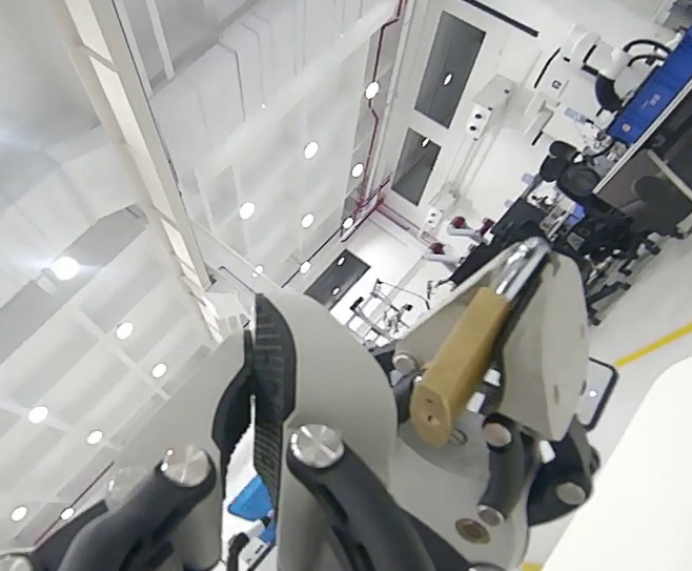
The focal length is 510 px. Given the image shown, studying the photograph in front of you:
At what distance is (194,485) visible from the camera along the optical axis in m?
0.078

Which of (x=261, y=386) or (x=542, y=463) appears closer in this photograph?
(x=261, y=386)

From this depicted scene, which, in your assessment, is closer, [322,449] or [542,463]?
[322,449]

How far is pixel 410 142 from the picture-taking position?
7.106 m

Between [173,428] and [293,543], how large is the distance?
3.1 centimetres

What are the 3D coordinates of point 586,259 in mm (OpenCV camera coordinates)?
(1984, -205, 4729)

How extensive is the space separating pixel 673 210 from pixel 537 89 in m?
1.512

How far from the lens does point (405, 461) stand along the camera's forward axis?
0.188 meters

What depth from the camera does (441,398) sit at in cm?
14.9

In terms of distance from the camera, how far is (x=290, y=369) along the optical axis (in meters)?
0.104

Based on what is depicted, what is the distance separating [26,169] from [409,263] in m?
4.716

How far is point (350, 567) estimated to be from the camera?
0.244 feet

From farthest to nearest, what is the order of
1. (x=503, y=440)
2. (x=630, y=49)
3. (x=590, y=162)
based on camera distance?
(x=590, y=162), (x=630, y=49), (x=503, y=440)

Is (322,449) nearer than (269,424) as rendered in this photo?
Yes

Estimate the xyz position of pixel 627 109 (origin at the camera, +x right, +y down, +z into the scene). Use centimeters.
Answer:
(143.7, -89.8, 299.3)

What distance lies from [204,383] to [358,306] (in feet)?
21.430

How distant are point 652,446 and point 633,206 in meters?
3.776

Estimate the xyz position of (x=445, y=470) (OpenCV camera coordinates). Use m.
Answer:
(0.036, 0.065, 0.185)

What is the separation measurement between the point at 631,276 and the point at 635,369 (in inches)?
66.89

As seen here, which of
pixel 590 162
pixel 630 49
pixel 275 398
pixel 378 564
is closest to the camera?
pixel 378 564

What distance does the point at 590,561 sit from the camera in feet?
1.577

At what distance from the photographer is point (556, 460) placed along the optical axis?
0.177m

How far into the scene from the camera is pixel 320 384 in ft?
0.333
